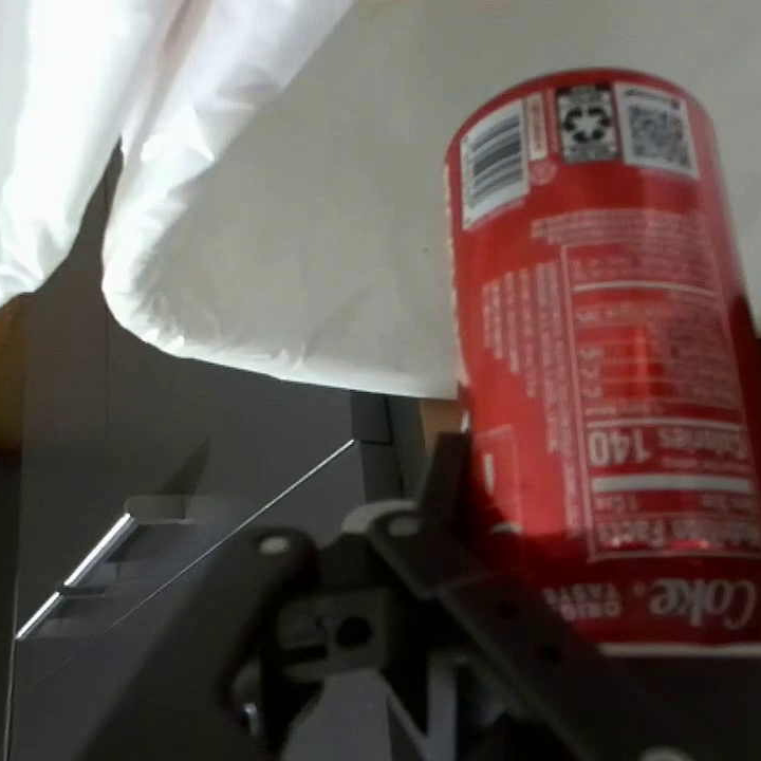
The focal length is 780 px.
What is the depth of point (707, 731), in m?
0.08
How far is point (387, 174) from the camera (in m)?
0.30
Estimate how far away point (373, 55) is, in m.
0.30
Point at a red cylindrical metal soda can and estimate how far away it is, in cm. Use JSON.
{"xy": [631, 508], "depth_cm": 12.7}
